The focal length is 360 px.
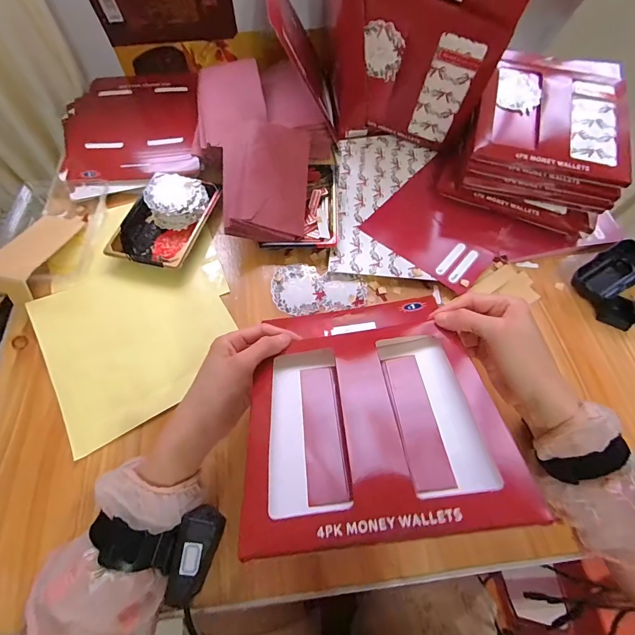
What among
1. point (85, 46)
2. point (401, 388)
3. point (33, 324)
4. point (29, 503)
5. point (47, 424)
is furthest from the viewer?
point (85, 46)

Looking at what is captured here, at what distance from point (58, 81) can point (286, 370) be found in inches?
27.40

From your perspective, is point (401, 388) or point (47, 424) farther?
point (47, 424)

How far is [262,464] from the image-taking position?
26.4 cm

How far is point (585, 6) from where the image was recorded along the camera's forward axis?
76.2 centimetres

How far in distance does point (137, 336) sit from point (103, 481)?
0.21 metres

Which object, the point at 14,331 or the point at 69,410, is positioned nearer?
the point at 69,410

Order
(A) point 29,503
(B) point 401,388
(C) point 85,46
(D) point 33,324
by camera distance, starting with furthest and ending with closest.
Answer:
(C) point 85,46
(D) point 33,324
(A) point 29,503
(B) point 401,388

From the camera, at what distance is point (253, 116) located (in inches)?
21.71

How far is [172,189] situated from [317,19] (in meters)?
0.43

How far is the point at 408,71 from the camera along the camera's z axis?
51.7 cm

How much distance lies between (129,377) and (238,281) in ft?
0.59

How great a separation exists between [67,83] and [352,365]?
2.423 feet

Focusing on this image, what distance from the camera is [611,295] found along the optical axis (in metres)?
0.44

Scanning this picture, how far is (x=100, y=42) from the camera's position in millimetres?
644

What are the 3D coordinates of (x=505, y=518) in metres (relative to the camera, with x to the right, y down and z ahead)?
(0.116, 0.124, 0.222)

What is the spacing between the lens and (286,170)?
1.699 ft

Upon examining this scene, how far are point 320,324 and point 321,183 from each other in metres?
0.28

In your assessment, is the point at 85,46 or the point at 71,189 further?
the point at 85,46

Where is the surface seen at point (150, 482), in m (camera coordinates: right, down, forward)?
(-0.139, 0.137, 0.300)

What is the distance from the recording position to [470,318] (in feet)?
1.06

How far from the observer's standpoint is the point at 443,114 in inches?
20.82

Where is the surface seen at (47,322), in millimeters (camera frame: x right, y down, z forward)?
(-342, 6, 456)
